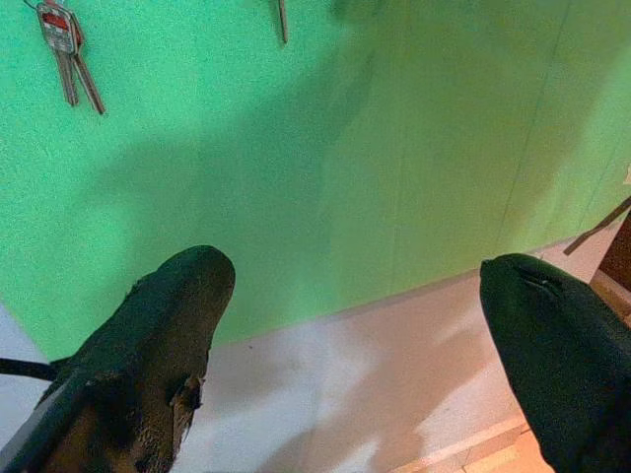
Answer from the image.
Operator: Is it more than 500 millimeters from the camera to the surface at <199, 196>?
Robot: no
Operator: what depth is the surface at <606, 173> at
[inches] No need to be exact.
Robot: about 16 inches
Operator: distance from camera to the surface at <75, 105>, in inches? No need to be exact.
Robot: about 8 inches
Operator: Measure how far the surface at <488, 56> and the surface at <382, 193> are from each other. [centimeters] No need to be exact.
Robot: about 12 centimeters
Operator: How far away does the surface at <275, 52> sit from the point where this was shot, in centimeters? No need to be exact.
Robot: about 23 centimeters
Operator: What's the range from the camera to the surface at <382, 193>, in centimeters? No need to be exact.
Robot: about 32 centimeters
